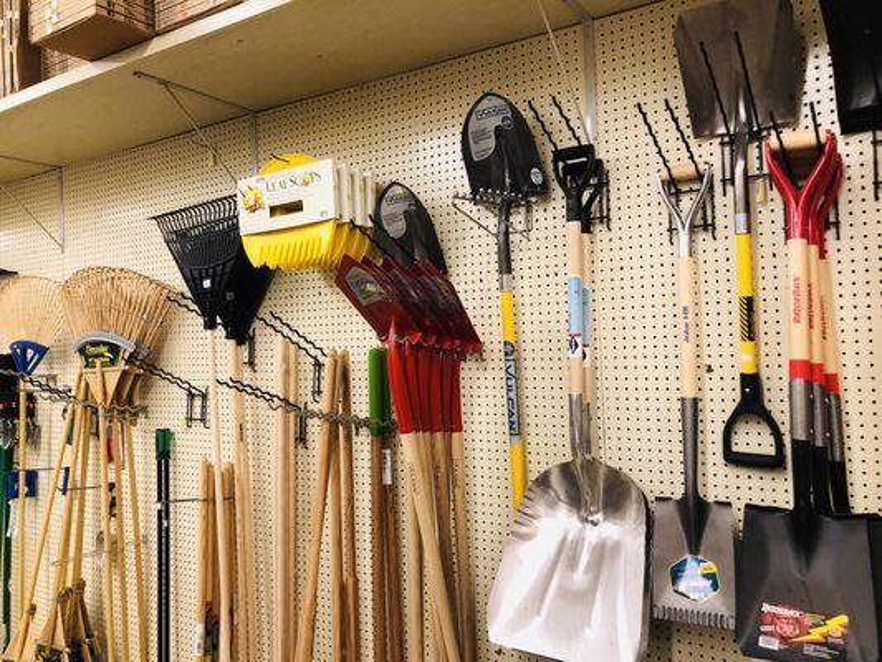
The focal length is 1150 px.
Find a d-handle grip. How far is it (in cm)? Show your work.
Location: (763, 416)
Edge pixels: (747, 374), (757, 467)
Apparent size = √((757 − 747)² + (467 − 374)²) = 94 px
Physical size ≈ 20.8 cm
Distance = focal length × physical size ÷ apparent size = 1150 × 20.8 ÷ 94 = 254.5 cm
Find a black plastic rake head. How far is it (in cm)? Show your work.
Location: (215, 263)
Edge pixels: (189, 207), (247, 336)
Apparent size = √((247 − 189)² + (336 − 207)²) = 141 px
Physical size ≈ 41.0 cm
Distance = focal length × physical size ÷ apparent size = 1150 × 41.0 ÷ 141 = 334.4 cm
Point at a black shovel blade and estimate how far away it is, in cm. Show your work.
Location: (806, 588)
Edge pixels: (773, 508), (836, 659)
Apparent size = √((836 − 773)² + (659 − 508)²) = 164 px
Physical size ≈ 33.8 cm
Distance = focal length × physical size ÷ apparent size = 1150 × 33.8 ÷ 164 = 237.0 cm
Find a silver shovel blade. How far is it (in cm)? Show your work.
Location: (694, 571)
Edge pixels: (677, 502), (700, 624)
Apparent size = √((700 − 677)² + (624 − 502)²) = 124 px
Physical size ≈ 27.5 cm
Distance = focal length × physical size ÷ apparent size = 1150 × 27.5 ÷ 124 = 255.0 cm
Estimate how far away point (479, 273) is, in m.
2.99
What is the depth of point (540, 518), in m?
2.73
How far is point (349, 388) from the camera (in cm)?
317.7
